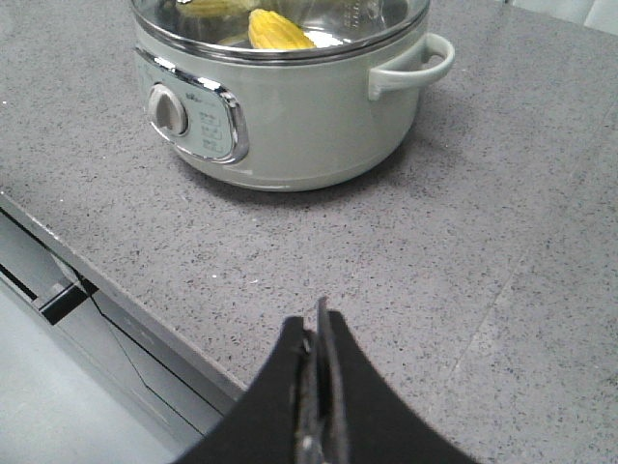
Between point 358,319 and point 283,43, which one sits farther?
point 283,43

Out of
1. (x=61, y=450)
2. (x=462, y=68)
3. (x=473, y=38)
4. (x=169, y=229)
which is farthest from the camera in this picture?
(x=61, y=450)

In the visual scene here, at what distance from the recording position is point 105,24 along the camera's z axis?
62.7 centimetres

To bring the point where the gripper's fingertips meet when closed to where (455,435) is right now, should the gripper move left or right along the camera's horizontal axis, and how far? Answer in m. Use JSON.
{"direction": "right", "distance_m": 0.085}

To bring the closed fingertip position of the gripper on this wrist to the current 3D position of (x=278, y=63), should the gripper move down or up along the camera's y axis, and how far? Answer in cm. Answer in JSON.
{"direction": "up", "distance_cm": 13.3}

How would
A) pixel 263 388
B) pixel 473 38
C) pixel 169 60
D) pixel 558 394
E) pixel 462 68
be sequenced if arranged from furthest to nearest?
pixel 473 38 > pixel 462 68 > pixel 169 60 > pixel 558 394 > pixel 263 388

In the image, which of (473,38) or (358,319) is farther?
(473,38)

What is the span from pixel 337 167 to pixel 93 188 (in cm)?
21.8

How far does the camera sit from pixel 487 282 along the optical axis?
356mm

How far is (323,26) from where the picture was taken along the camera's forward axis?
1.614 ft

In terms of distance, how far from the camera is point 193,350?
32.0 cm

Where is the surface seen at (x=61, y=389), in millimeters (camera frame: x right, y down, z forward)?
(-558, 383, 1093)

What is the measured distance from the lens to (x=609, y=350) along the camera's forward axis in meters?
0.320

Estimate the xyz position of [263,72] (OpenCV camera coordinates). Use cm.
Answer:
(-2.8, -9.7, 31.1)

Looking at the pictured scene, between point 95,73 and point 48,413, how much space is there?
2.785ft

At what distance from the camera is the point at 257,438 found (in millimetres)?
67

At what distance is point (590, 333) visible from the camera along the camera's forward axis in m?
0.328

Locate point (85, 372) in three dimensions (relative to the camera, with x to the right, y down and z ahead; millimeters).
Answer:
(-514, 354, 1118)

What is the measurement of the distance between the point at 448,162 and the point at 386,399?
0.398m

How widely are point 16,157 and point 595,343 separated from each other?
50.4cm

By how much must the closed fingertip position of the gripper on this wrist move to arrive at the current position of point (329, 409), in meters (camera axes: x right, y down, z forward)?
(0.001, 0.002, -0.030)

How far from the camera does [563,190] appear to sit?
0.421 metres

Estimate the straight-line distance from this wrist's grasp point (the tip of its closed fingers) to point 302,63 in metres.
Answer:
0.235

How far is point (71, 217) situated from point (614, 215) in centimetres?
45.4

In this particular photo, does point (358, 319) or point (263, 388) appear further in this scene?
point (358, 319)

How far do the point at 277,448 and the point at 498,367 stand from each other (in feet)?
0.938

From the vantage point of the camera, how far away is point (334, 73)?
31.9cm
